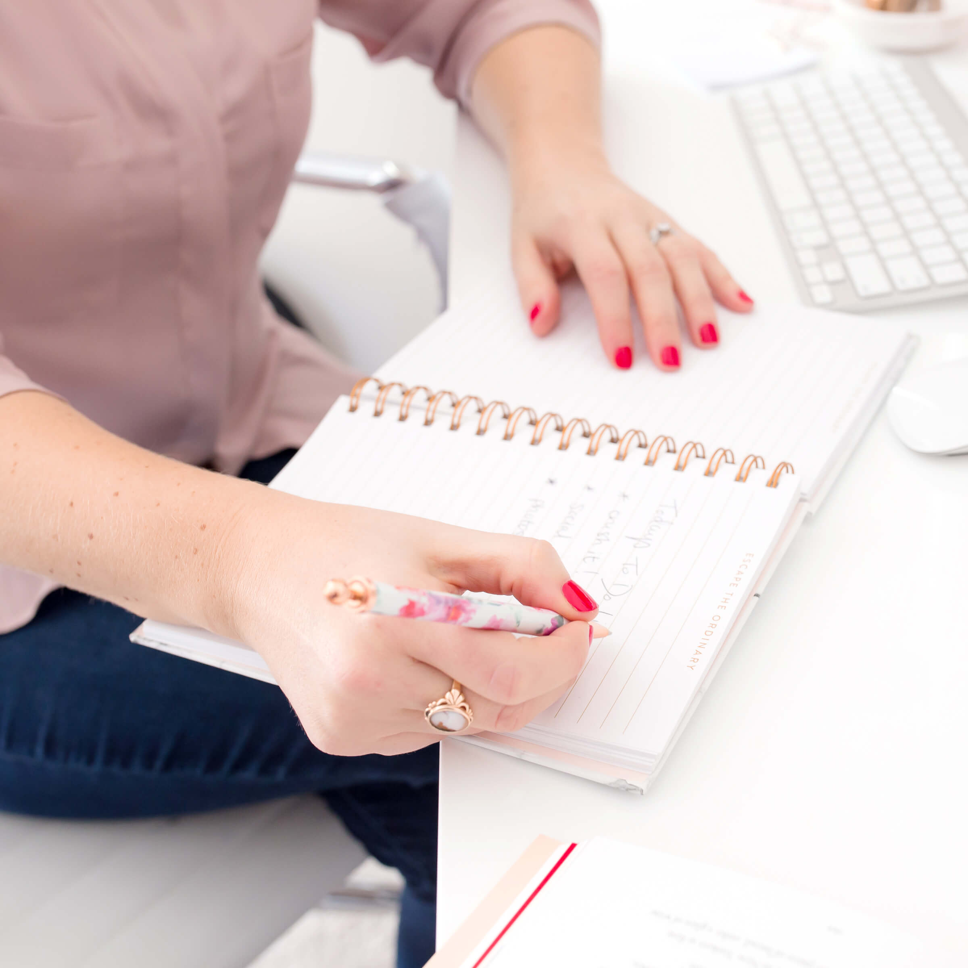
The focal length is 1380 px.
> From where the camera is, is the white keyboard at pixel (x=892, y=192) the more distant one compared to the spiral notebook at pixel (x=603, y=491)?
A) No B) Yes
B)
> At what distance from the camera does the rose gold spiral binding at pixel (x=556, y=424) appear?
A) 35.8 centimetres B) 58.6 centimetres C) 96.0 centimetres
B)
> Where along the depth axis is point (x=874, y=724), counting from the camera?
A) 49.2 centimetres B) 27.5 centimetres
A)
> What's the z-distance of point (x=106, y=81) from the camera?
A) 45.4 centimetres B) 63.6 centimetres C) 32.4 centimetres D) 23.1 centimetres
B)
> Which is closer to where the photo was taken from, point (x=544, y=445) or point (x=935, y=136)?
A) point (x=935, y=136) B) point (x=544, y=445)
B)
